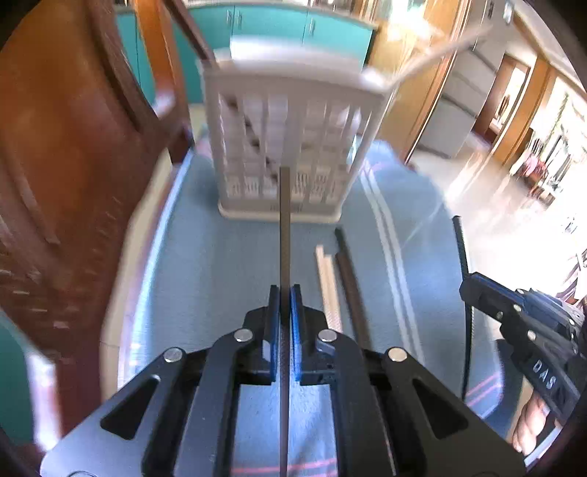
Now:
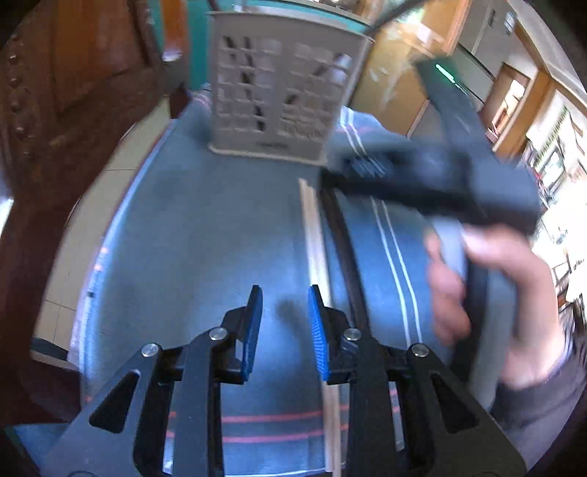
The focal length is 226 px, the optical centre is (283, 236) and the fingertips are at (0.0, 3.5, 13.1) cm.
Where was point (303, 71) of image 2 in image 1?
[316, 131]
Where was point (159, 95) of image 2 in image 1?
[157, 154]
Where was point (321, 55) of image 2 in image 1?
[335, 115]
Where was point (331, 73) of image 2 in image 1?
[347, 130]
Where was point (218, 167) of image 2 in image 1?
[231, 236]
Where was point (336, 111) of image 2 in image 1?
[353, 168]
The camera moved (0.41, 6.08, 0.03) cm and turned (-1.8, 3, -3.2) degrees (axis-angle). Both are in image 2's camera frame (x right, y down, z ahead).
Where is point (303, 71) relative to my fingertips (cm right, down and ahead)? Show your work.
In image 1: (316, 131)
Lens distortion: too large to triangulate
Depth ~ 16.1 cm
Right of the camera ~ 1.8 cm
Down from the camera ~ -14.7 cm
Offset = (right, down, depth) - fingertips = (1.8, -14.7, 16.1) - (0.0, 3.5, 13.1) = (1.8, -18.2, 3.0) cm
Would the fingertips close on that exact spot? no
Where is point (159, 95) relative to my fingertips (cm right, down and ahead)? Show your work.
In image 1: (157, 154)
Lens distortion: too large to triangulate
Depth ~ 17.3 cm
Right of the camera ~ -12.8 cm
Down from the camera ~ -14.5 cm
Offset = (right, down, depth) - fingertips = (-12.8, -14.5, 17.3) - (0.0, 3.5, 13.1) = (-12.8, -18.0, 4.2) cm
Would the fingertips close on that exact spot? no
